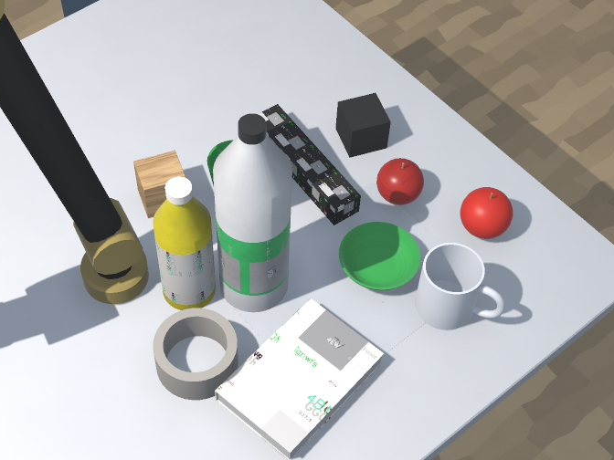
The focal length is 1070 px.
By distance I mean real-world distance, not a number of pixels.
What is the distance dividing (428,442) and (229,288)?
1.002ft

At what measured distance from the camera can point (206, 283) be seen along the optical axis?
132.3cm

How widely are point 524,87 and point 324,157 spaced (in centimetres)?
145.5

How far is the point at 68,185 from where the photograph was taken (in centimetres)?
116.1

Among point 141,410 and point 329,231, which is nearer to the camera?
point 141,410

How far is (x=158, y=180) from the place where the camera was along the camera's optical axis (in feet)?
4.572

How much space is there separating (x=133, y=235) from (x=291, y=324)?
8.65 inches

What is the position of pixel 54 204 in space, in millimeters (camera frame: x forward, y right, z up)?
(1444, -340, 34)

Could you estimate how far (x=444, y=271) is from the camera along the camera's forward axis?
1373 millimetres

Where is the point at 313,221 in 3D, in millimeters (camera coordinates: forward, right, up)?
(1442, 9, 12)

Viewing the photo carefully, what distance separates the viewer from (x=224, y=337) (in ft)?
4.255

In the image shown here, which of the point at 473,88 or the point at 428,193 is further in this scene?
the point at 473,88

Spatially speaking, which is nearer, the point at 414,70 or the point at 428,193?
the point at 428,193

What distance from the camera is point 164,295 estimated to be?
1354 millimetres

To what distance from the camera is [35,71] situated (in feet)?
3.389

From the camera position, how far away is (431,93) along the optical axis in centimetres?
158.4

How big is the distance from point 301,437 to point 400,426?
0.405ft
